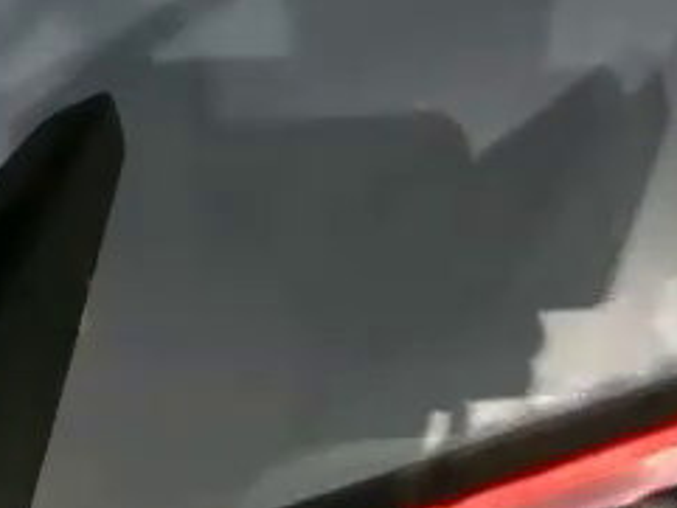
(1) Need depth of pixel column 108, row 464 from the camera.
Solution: roughly 157 mm
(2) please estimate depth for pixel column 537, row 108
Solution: roughly 154 mm
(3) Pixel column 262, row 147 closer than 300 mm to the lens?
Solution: yes
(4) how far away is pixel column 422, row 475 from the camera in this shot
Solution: roughly 163 mm
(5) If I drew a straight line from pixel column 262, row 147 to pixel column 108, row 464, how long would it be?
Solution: roughly 58 mm
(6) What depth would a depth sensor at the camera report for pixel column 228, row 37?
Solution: roughly 149 mm
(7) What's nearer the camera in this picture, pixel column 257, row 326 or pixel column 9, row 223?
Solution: pixel column 9, row 223
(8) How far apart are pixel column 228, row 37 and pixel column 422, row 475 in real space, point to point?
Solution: roughly 82 mm
